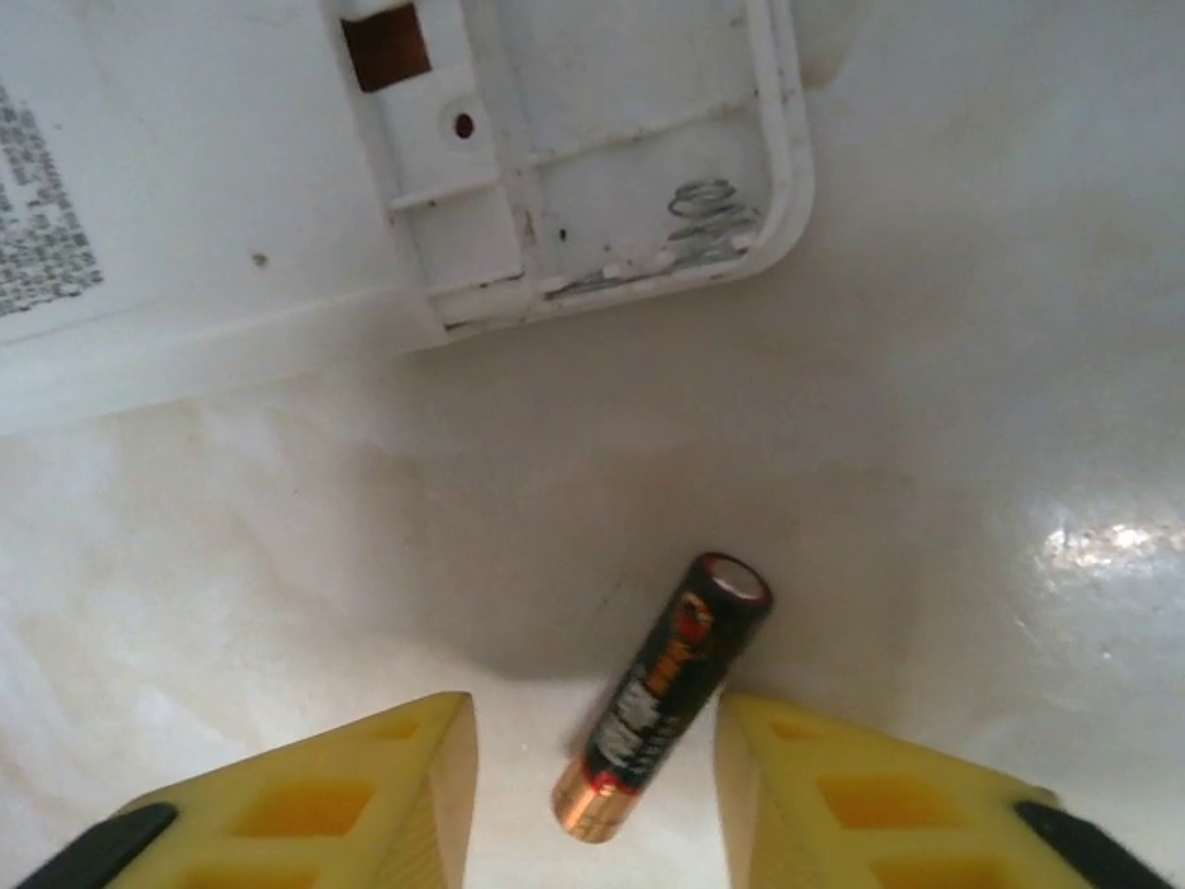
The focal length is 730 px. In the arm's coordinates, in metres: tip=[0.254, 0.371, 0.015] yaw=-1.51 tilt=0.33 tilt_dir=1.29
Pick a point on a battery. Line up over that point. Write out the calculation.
Battery: at (723, 601)
Going straight down, the gripper lands at: (598, 726)
Error right in the picture ≈ 0.015 m
Error up in the picture ≈ 0.021 m
Picture right, in the arm's axes = (cos(yaw), sin(yaw)) = (cos(-1.51), sin(-1.51)) = (0.061, -0.998)
Picture up, in the arm's axes = (-sin(yaw), cos(yaw)) = (0.998, 0.061)
Move = error right * picture right + error up * picture up = 0.015 * (0.061, -0.998) + 0.021 * (0.998, 0.061) = (0.022, -0.014) m
Target = tip + move = (0.254, 0.371) + (0.022, -0.014) = (0.276, 0.357) m
Length of the move = sqrt(0.022^2 + (-0.014)^2) = 0.026 m
Lined up to begin with (within 0.02 m)? 0.026 >= 0.02, so no
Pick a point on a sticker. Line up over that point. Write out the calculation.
Sticker: at (47, 258)
Going straight down, the gripper lands at: (598, 726)
Error right in the picture ≈ -0.060 m
Error up in the picture ≈ 0.059 m
Picture right, in the arm's axes = (cos(yaw), sin(yaw)) = (cos(-1.51), sin(-1.51)) = (0.061, -0.998)
Picture up, in the arm's axes = (-sin(yaw), cos(yaw)) = (0.998, 0.061)
Move = error right * picture right + error up * picture up = -0.060 * (0.061, -0.998) + 0.059 * (0.998, 0.061) = (0.055, 0.063) m
Target = tip + move = (0.254, 0.371) + (0.055, 0.063) = (0.309, 0.434) m
Length of the move = sqrt(0.055^2 + 0.063^2) = 0.084 m
Lined up to begin with (within 0.02 m)? 0.084 >= 0.02, so no
